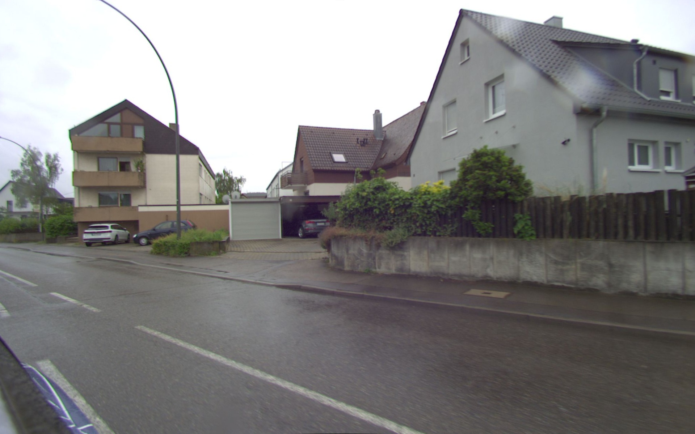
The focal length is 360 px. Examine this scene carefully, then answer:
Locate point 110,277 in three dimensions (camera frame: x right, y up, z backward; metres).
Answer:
(-6.42, -1.68, -10.01)

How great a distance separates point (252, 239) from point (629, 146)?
17.3 m

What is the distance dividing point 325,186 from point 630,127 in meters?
19.0

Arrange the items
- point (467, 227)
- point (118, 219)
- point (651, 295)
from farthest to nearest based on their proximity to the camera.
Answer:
point (118, 219) > point (467, 227) > point (651, 295)

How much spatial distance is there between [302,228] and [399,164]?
767 cm

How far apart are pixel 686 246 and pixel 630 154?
515 centimetres

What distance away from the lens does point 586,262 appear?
259 inches

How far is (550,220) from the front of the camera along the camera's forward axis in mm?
7003

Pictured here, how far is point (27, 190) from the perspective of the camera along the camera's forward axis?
2189 inches

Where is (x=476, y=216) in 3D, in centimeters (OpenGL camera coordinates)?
(292, -2, -783)

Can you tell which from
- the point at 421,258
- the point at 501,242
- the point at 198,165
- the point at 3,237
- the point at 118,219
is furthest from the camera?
the point at 3,237

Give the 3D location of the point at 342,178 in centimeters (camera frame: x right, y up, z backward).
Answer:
(7, 273, -2689)

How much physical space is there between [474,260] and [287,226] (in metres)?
17.7

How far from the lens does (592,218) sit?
6.68 metres

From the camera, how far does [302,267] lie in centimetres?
1068

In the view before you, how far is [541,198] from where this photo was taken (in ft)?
23.3

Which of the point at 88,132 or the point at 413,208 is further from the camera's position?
the point at 88,132

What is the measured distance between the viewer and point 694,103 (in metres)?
10.6

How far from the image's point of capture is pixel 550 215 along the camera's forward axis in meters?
7.03

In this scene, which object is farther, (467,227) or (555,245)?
(467,227)

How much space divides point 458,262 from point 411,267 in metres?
1.18

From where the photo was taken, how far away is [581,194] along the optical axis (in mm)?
6706
